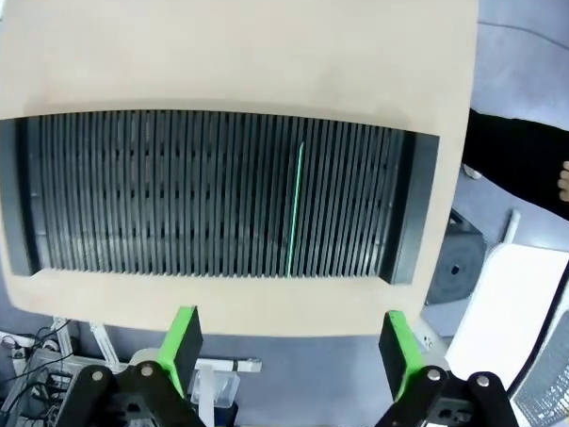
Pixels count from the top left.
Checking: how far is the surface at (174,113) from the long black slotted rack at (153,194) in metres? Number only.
0.085
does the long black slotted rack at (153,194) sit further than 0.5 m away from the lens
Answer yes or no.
no
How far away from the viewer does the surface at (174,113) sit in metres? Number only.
0.309
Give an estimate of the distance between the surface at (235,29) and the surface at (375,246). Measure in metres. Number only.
0.289
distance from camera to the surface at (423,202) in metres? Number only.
0.355
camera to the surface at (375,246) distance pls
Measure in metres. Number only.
0.386
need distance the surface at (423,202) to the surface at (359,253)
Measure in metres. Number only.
0.095
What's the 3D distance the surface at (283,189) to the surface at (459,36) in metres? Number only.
0.303
